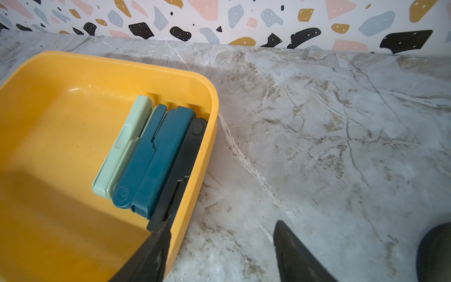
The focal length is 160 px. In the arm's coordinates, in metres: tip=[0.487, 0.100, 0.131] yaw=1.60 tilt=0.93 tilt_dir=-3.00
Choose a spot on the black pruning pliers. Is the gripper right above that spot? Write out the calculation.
Black pruning pliers: at (185, 157)
Where the gripper would land: (235, 226)
Offset right in the picture ≈ -0.060 m
Offset up in the picture ≈ 0.073 m
Picture right, in the arm's axes = (cos(yaw), sin(yaw)) = (cos(1.60), sin(1.60)) = (-0.029, 1.000)
Picture up, in the arm's axes = (-sin(yaw), cos(yaw)) = (-1.000, -0.029)
Move = offset right × picture right + offset up × picture up = -0.060 × (-0.029, 1.000) + 0.073 × (-1.000, -0.029) = (-0.071, -0.062) m
Goal = tip + move = (0.487, 0.100) + (-0.071, -0.062) = (0.416, 0.038) m
Length of the move = √((-0.071)² + (-0.062)²) = 0.094 m
Lined up (within 0.02 m)? 0.094 ≥ 0.02, so no
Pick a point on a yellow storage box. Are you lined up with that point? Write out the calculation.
Yellow storage box: at (61, 122)
Where the gripper would land: (235, 226)
Offset right in the picture ≈ -0.301 m
Offset up in the picture ≈ 0.149 m
Picture right, in the arm's axes = (cos(yaw), sin(yaw)) = (cos(1.60), sin(1.60)) = (-0.029, 1.000)
Picture up, in the arm's axes = (-sin(yaw), cos(yaw)) = (-1.000, -0.029)
Move = offset right × picture right + offset up × picture up = -0.301 × (-0.029, 1.000) + 0.149 × (-1.000, -0.029) = (-0.140, -0.305) m
Goal = tip + move = (0.487, 0.100) + (-0.140, -0.305) = (0.347, -0.205) m
Length of the move = √((-0.140)² + (-0.305)²) = 0.336 m
Lined up (within 0.02 m)? 0.336 ≥ 0.02, so no
